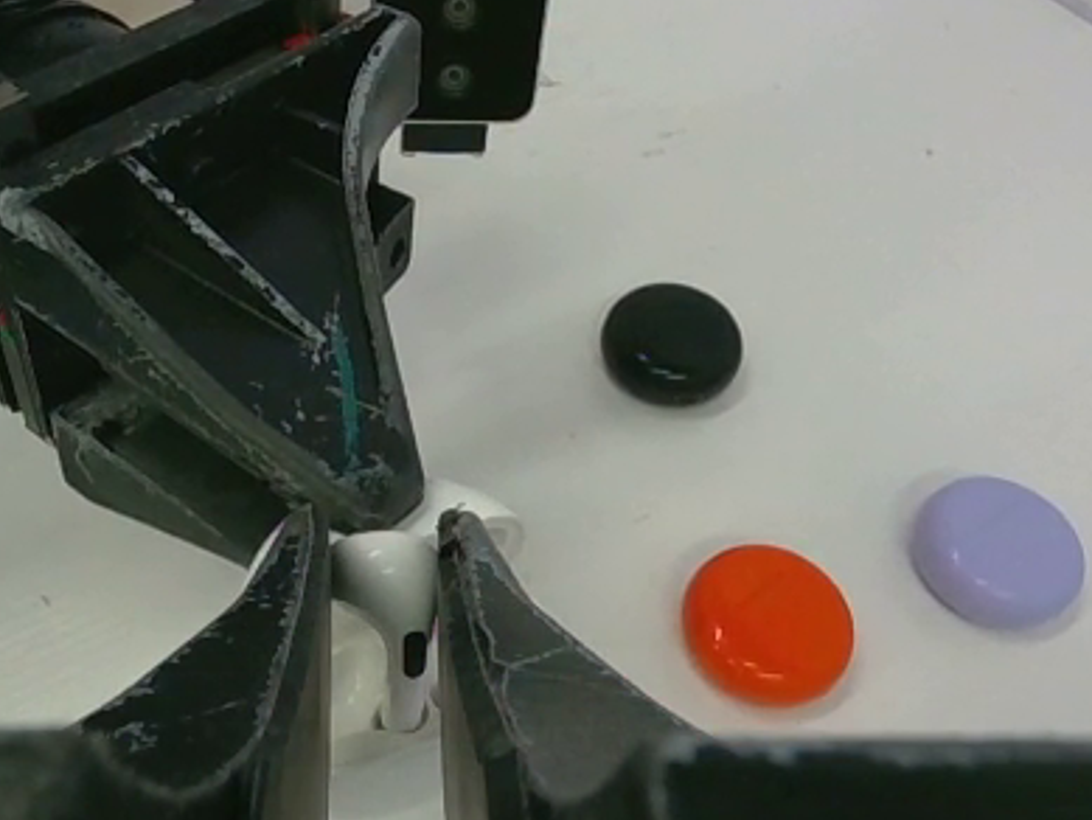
[INFO] estimated width of the red disc @ x=770, y=622: 4.7 cm
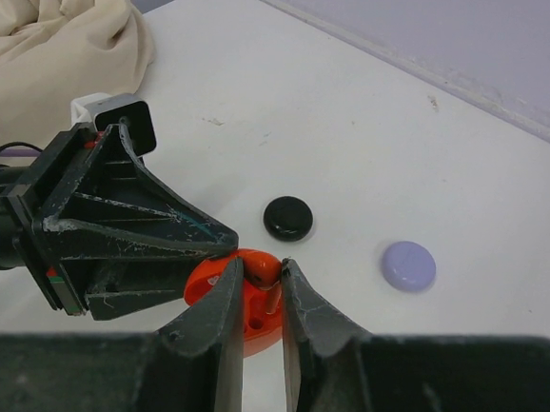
[INFO] estimated width of the lilac disc @ x=407, y=264: 4.7 cm
